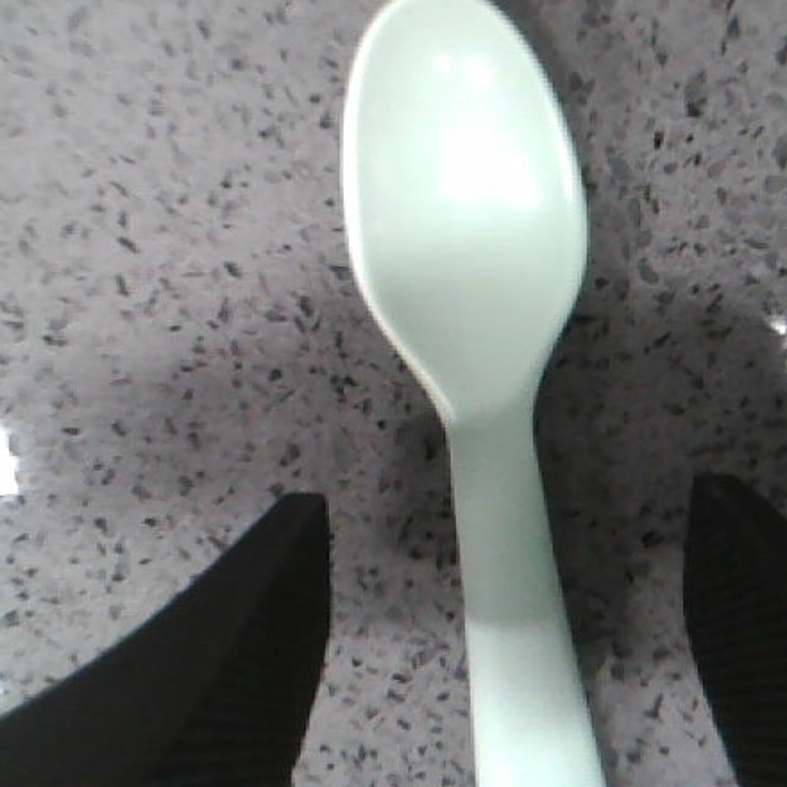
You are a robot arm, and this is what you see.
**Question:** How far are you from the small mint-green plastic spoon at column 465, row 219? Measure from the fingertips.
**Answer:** About 4.5cm from the small mint-green plastic spoon at column 465, row 219.

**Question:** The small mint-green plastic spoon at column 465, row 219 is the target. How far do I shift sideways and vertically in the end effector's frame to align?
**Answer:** The alignment correction needed for the small mint-green plastic spoon at column 465, row 219 in the gripper's frame is 0.5cm left and 4.0cm up.

